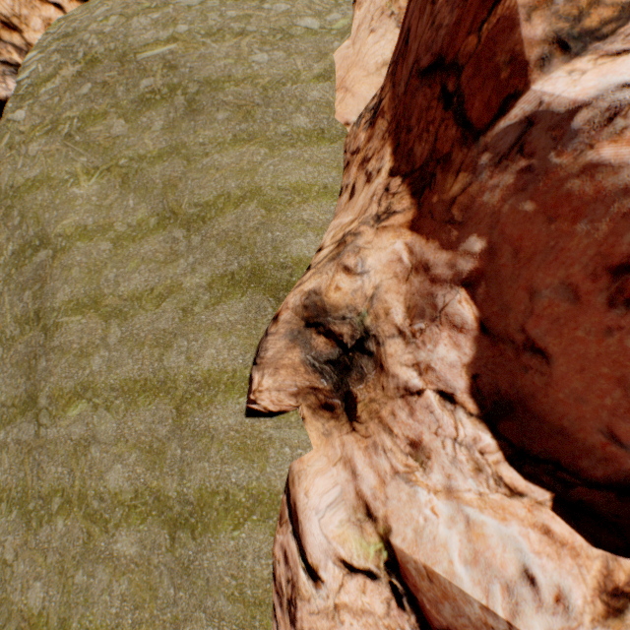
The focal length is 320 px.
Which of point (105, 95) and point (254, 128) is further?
point (105, 95)

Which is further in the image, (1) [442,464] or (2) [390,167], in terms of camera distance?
(2) [390,167]

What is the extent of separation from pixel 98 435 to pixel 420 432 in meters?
9.68

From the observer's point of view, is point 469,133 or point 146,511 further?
point 146,511

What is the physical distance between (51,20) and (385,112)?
2341 centimetres

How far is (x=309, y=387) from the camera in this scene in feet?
26.2

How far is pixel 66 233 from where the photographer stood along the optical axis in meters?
12.6

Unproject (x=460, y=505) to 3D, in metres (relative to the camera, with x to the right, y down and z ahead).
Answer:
(2.14, 2.81, 4.65)

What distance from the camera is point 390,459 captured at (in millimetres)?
5969

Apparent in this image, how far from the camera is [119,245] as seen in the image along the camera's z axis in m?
11.9

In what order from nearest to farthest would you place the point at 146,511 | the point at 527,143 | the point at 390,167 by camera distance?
the point at 527,143 → the point at 390,167 → the point at 146,511

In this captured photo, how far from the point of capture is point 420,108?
6.30 metres

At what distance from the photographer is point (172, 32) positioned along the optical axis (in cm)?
1448

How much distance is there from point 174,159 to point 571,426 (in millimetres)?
14314

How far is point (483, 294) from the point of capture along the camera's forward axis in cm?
483

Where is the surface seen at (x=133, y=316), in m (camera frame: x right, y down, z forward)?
(-6.18, 0.05, 10.72)

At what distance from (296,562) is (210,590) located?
2574 mm

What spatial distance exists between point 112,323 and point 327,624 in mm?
10356

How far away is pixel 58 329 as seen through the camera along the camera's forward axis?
1154 centimetres

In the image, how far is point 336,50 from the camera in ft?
43.8

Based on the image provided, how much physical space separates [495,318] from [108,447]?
1088 centimetres

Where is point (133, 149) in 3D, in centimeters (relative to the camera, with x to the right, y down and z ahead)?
(-763, -696, 1323)

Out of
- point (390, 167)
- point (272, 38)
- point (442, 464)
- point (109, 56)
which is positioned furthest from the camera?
point (109, 56)
